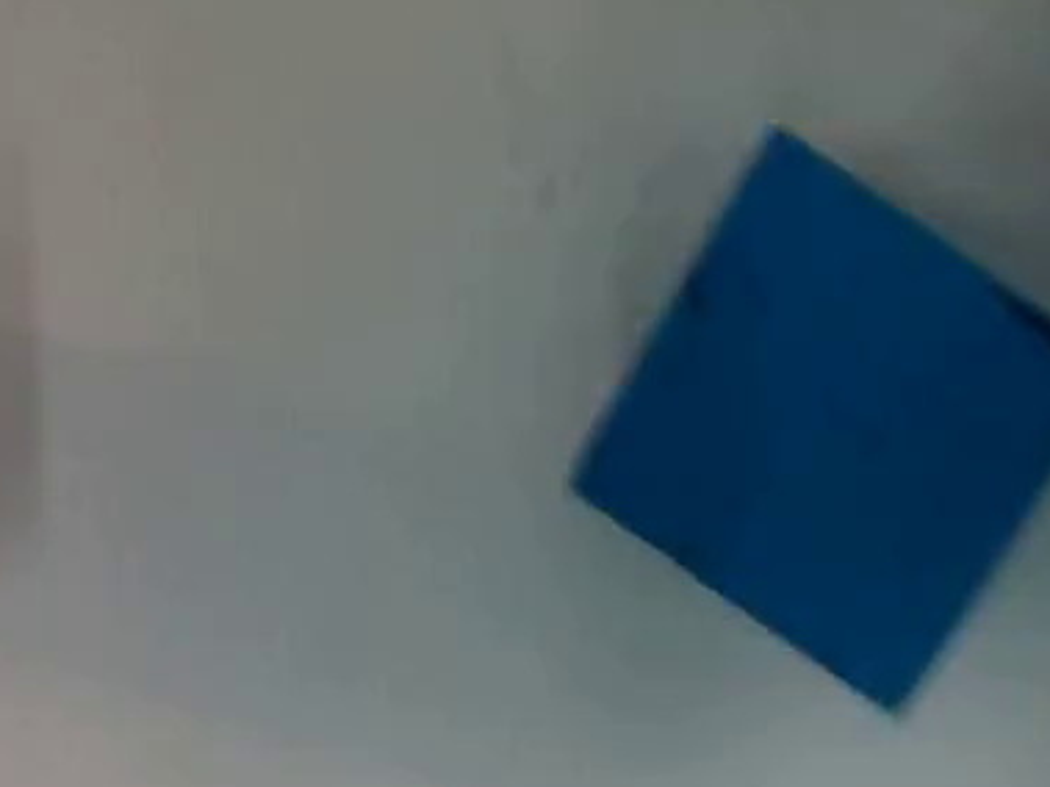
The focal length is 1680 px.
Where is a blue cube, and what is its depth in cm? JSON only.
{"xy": [840, 419], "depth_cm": 21.1}
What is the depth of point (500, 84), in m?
0.26
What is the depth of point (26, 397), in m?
0.27
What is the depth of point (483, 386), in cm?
26.0
